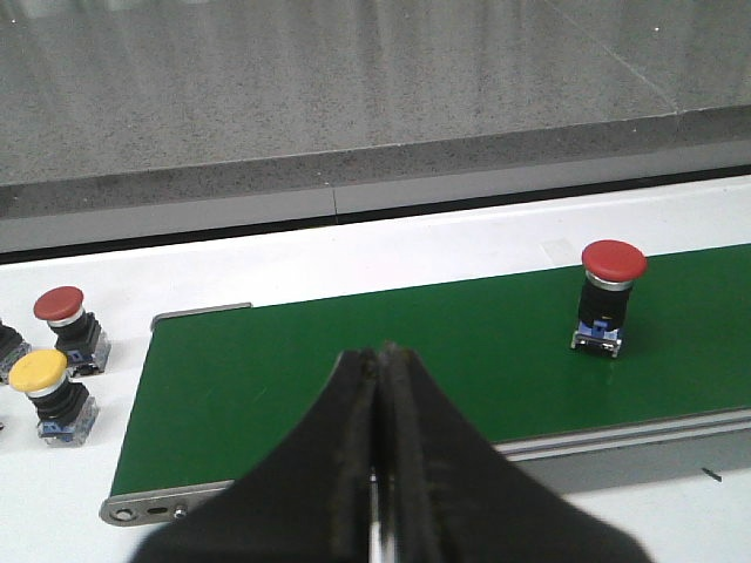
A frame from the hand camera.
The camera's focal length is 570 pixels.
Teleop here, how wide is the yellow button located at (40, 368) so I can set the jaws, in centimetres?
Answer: That'd be about 3.6 cm.
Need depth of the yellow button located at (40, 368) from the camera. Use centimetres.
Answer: 41.4 cm, roughly.
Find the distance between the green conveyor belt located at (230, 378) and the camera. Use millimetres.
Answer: 407 mm.
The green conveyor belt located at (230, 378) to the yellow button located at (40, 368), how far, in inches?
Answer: Just about 5.4 in.
